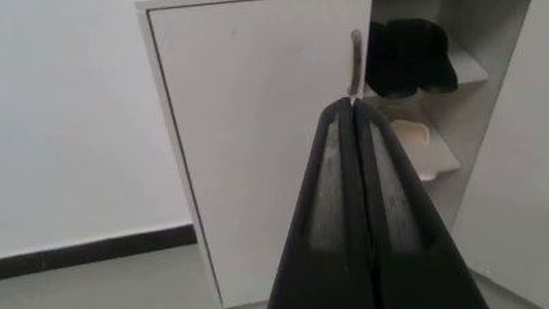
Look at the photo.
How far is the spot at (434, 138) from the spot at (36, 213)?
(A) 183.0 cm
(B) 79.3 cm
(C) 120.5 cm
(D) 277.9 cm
B
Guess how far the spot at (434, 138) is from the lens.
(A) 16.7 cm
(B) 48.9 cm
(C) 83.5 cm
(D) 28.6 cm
C
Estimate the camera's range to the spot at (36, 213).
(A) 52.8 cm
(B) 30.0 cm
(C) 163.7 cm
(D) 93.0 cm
D
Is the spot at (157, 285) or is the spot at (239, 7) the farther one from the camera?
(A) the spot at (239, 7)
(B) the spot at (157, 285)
B
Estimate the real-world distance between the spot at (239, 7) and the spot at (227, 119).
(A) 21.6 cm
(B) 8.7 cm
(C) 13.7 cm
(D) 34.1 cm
C
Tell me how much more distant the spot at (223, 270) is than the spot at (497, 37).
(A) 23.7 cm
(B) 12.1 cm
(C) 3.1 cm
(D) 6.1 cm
B
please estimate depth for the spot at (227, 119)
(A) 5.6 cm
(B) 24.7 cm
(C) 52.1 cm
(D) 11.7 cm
C
